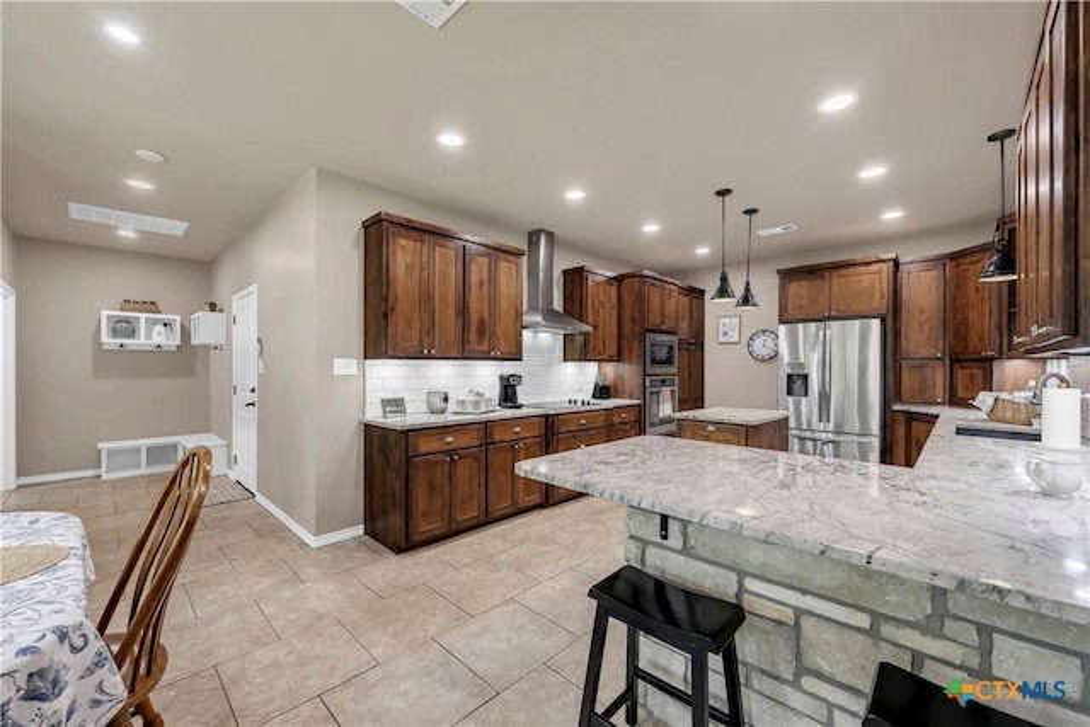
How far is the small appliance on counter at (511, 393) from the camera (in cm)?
446.5
